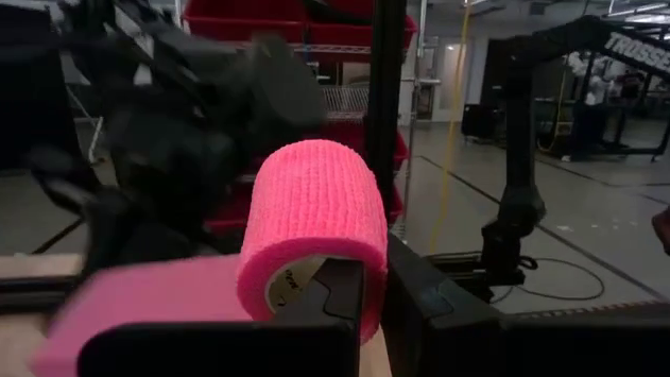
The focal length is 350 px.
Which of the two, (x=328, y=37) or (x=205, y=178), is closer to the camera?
(x=205, y=178)

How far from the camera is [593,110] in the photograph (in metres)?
4.50

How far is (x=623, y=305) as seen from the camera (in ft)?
5.73

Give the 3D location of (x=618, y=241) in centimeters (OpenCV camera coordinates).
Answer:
(206.4, 38.7, 245.1)

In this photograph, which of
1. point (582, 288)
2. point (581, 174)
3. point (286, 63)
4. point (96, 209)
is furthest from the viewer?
point (581, 174)

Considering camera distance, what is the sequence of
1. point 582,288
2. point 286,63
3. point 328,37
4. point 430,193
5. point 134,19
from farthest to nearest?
1. point 430,193
2. point 582,288
3. point 328,37
4. point 134,19
5. point 286,63

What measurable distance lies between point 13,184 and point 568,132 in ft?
21.34

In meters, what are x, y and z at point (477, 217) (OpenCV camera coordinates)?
(1.199, 0.242, 2.877)

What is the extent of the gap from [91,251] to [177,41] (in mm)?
190

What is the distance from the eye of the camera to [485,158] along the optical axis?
464.7 centimetres

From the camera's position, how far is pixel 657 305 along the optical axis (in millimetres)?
1749

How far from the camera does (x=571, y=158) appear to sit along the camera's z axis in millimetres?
4666

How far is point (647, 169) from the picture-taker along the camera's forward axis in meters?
4.35

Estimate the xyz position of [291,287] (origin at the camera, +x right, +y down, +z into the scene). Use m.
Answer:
(-0.012, 0.027, 0.094)

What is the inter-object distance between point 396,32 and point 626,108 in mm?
5682

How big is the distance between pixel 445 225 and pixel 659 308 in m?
1.30

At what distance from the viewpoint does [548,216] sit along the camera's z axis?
2.89 m

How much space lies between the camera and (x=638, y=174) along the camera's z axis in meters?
4.14

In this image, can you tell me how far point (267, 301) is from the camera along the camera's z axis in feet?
0.31

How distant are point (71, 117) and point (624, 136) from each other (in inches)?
274.94

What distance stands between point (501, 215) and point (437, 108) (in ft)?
14.75

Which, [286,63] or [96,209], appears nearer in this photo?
[96,209]

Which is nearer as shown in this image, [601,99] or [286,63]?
[286,63]
